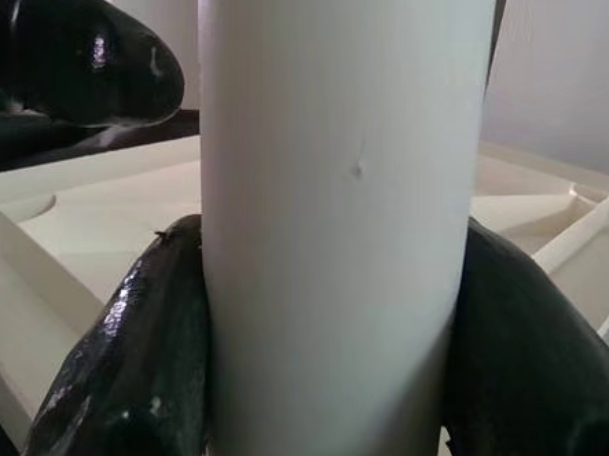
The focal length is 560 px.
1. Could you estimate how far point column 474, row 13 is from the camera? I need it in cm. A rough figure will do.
around 6 cm
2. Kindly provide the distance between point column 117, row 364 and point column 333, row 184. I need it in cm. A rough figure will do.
around 3 cm
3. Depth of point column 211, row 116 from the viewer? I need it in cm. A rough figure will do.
around 7 cm
